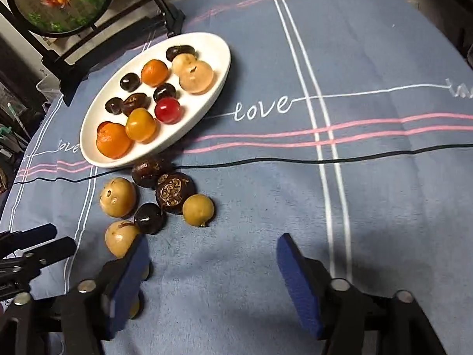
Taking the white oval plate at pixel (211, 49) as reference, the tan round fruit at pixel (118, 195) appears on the left side in the photo.
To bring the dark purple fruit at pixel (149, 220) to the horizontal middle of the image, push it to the right.
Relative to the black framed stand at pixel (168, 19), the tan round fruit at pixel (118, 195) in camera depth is closer.
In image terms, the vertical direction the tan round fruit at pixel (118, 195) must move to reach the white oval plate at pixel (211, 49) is up.
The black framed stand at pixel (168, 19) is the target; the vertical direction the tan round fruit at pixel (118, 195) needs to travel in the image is up.
